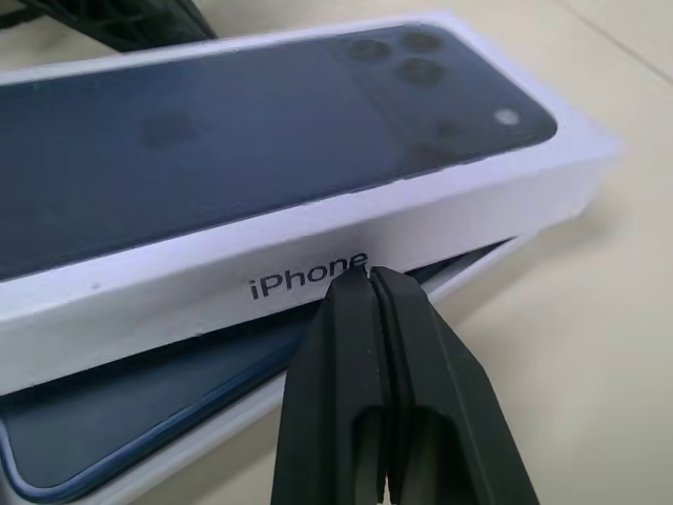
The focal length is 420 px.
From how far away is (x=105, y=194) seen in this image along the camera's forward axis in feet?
0.30

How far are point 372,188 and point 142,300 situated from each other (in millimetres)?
55

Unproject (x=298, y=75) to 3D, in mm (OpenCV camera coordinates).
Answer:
(-10, -54, 127)

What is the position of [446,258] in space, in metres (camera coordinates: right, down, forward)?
(0.031, 0.002, 0.113)

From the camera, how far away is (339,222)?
89 millimetres

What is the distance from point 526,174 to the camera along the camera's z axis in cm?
10.4

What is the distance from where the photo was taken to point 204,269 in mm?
83

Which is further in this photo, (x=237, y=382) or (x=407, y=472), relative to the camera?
(x=237, y=382)

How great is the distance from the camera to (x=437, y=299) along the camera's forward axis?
0.12 meters

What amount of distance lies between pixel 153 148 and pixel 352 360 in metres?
0.07

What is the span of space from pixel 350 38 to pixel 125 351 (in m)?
0.12

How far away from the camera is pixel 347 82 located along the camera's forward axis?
0.414 ft

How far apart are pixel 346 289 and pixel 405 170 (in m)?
0.04

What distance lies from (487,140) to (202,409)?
0.325ft

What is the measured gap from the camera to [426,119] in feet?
0.38

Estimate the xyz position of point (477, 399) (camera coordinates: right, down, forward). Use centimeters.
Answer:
(2.2, 2.2, 6.1)

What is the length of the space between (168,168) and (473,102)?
0.289 feet

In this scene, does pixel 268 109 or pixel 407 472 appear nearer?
pixel 407 472

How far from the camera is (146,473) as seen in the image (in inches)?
3.49

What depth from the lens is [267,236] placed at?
86mm

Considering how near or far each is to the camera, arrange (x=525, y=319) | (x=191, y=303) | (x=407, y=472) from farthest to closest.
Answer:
(x=525, y=319), (x=191, y=303), (x=407, y=472)

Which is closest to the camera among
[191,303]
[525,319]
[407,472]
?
[407,472]

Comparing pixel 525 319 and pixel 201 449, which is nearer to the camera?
pixel 201 449
